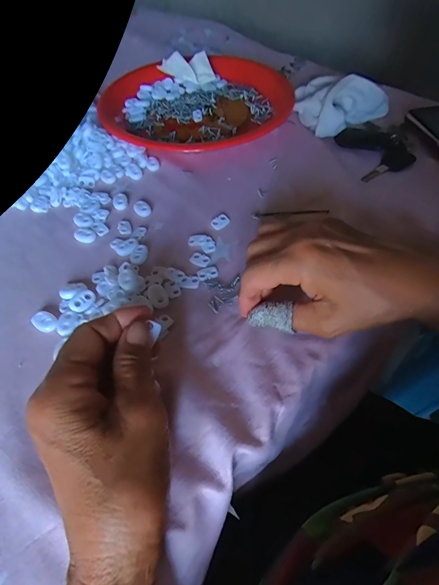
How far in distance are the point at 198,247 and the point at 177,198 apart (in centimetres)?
8.0

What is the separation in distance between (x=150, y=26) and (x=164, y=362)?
2.324 feet

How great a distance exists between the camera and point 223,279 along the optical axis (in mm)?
299

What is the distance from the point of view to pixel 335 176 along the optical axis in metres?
0.37

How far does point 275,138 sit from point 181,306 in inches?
10.65

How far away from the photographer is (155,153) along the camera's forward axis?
402mm

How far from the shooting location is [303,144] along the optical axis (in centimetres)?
40.8

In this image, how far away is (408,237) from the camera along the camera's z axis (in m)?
0.32

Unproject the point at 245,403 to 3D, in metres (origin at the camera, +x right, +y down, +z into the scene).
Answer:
(0.018, 0.077, 0.235)

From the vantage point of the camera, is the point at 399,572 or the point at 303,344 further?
the point at 303,344

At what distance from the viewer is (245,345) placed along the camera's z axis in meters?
0.26

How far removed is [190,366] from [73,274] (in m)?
0.15

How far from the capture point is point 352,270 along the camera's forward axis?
0.21 metres

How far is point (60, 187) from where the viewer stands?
0.37 metres

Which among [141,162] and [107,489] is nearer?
[107,489]

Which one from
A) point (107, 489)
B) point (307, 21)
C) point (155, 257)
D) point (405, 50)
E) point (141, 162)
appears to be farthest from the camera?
point (307, 21)

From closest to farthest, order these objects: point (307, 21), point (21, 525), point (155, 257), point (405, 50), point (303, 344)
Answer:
point (21, 525) < point (303, 344) < point (155, 257) < point (405, 50) < point (307, 21)

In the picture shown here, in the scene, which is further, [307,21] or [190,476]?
[307,21]

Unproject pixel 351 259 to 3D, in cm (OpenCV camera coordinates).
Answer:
(8.4, -2.1, 21.4)

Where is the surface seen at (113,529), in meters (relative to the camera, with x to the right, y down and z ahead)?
(-0.044, 0.099, 0.142)

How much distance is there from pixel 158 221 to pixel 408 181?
0.897 ft

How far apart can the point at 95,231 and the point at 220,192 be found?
0.14m

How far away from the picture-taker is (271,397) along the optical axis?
0.23m
